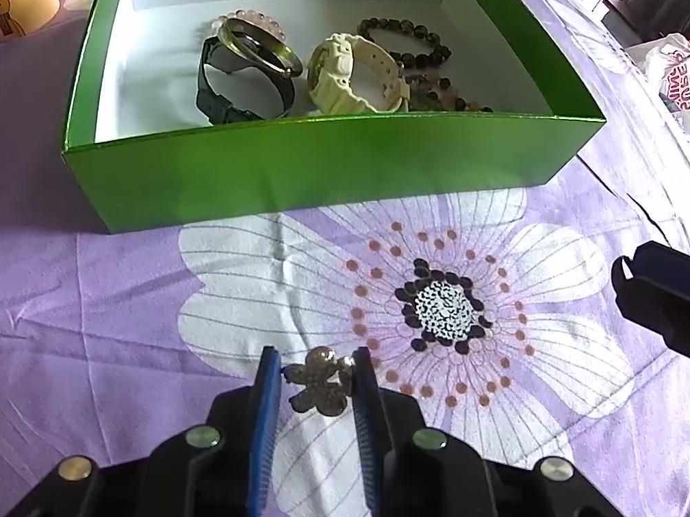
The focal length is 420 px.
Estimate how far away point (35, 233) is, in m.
0.196
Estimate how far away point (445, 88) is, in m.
0.276
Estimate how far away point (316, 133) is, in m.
0.165
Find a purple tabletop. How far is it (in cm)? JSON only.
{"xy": [5, 311], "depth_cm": 17.6}
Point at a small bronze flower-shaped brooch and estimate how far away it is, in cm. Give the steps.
Location: (319, 379)
Opposite edges: (314, 409), (319, 346)
Size in pixels = sqrt((319 - 314)^2 + (409 - 346)^2) = 63 px
Physical size ≈ 2.0 cm
Distance from the camera = focal length * physical size / size in pixels = 420 * 2.0 / 63 = 13.3 cm
